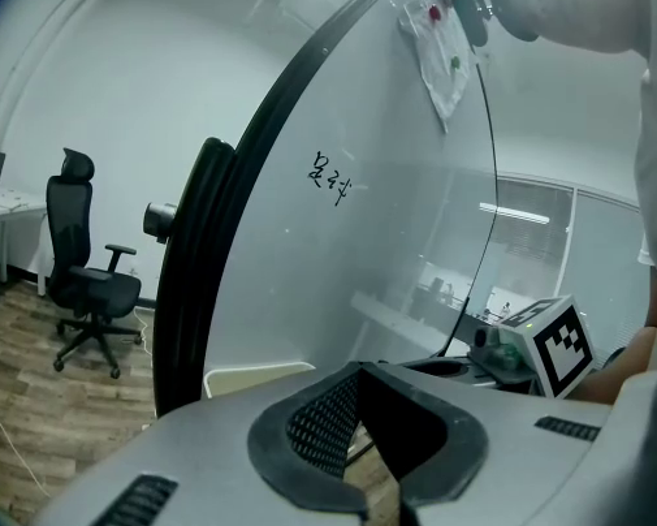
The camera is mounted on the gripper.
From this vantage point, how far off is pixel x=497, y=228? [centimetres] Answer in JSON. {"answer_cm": 135.4}
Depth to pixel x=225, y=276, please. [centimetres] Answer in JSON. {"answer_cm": 13.8}
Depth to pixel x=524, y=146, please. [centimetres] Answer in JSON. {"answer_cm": 117.1}
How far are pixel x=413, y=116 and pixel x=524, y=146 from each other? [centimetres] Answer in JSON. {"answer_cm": 220.7}
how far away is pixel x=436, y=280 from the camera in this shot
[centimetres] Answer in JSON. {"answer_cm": 44.0}
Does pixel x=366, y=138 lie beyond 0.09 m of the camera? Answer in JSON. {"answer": true}
